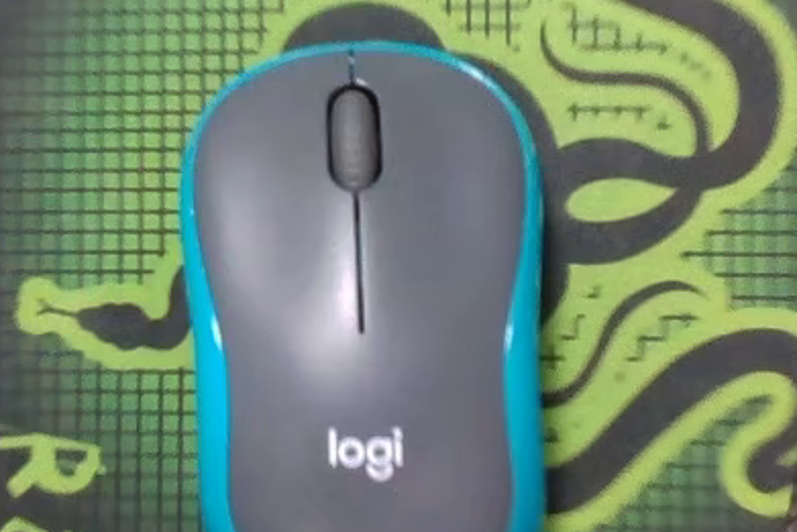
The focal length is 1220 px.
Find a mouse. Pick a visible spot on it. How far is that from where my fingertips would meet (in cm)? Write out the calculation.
Where the fingertips would meet: at (309, 525), depth ≈ 12.0 cm
Mouse: at (363, 194), depth ≈ 18.5 cm
Ahead = object depth - fingertip depth = 18.5 - 12.0 = 6.5 cm
Right of the fingertips ≈ 1.1 cm
Down from the fingertips ≈ -3.3 cm
Straight-line distance = √(ahead² + right² + down²) = √(6.5² + 1.1² + (-3.3)²) = 7.4 cm
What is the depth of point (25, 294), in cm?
21.8
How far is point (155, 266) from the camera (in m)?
0.22
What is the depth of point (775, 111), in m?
0.21
